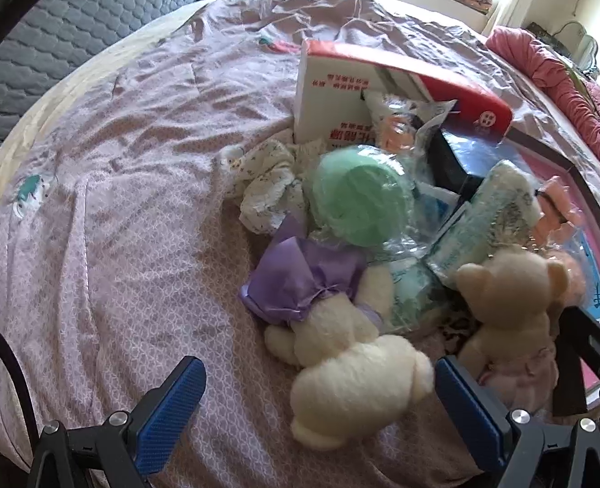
Say whether the wrinkled lilac sheet near (x=143, y=187) is located less than 280mm from the camera that shot this. Format: JSON
Answer:
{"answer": true}
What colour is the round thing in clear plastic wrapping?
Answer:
It is pale green.
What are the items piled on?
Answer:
They are on a bed covered with a wrinkled patterned sheet.
Depth to the cream plush bear near (x=351, y=377), please. (Unit: millimetres) Format: JSON
Answer:
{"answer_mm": 95}
Tell me the distance between the camera and the lilac bedspread near (x=120, y=187). (Unit: millimetres) Format: JSON
Answer:
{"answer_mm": 172}
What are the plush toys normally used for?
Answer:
Cuddling, play or decoration
What is the depth value of the point at (x=444, y=451), in millimetres? Format: JSON
Answer:
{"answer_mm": 102}
